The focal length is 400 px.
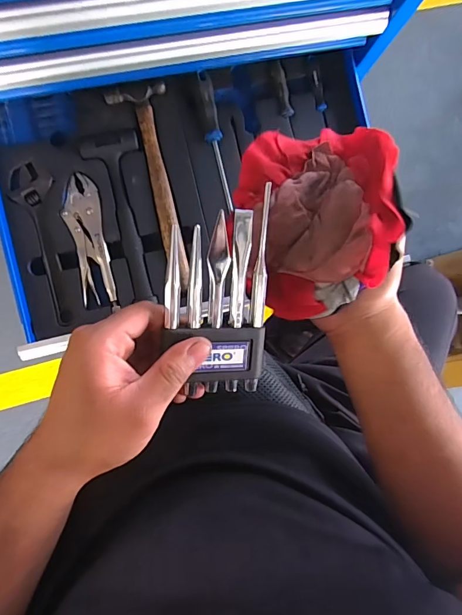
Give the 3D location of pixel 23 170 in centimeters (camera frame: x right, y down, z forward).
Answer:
(-31.6, -20.9, 60.4)

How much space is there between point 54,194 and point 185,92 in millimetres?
263

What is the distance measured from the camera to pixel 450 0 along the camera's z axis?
146.4 cm

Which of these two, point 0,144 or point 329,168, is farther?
point 0,144

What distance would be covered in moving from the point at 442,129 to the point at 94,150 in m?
1.326

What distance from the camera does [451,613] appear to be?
0.208 meters

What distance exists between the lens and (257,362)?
288 millimetres

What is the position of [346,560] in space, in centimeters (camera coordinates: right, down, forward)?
(6.9, 15.1, 23.6)

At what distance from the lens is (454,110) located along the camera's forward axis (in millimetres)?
1401

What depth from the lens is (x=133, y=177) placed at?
0.621 meters

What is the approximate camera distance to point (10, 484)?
246 mm

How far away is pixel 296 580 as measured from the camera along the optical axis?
222 millimetres

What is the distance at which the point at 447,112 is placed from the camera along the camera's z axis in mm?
1409

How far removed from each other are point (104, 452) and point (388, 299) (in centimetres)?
22.8

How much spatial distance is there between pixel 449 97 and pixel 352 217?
1461 mm

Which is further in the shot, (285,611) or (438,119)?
(438,119)

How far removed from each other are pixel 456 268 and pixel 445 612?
142.8 centimetres

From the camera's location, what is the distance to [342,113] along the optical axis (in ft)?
2.179

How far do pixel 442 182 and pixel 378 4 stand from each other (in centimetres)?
105.2

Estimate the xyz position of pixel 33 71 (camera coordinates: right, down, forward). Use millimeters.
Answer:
(-281, -336, 562)

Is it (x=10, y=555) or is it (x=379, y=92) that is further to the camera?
(x=379, y=92)

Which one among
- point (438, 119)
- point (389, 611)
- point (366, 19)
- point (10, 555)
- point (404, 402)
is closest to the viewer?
point (389, 611)

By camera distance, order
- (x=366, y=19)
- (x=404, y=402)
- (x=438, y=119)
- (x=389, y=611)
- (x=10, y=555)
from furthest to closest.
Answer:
(x=438, y=119)
(x=366, y=19)
(x=404, y=402)
(x=10, y=555)
(x=389, y=611)
